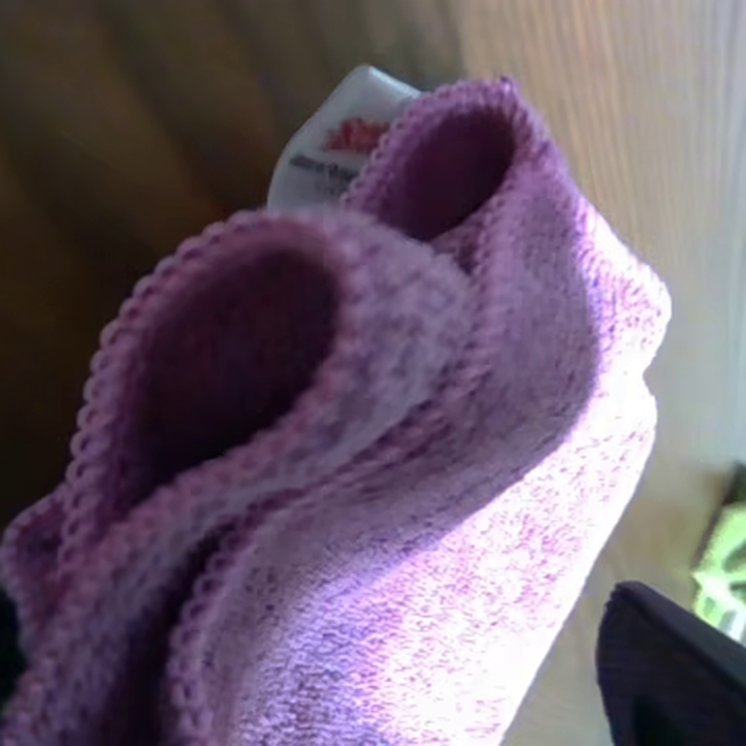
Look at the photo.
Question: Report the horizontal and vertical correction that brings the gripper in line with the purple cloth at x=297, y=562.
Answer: left: 3 millimetres / up: 15 millimetres

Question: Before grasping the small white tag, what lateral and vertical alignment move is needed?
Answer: right: 1 millimetre / up: 58 millimetres

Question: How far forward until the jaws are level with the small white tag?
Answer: 40 millimetres

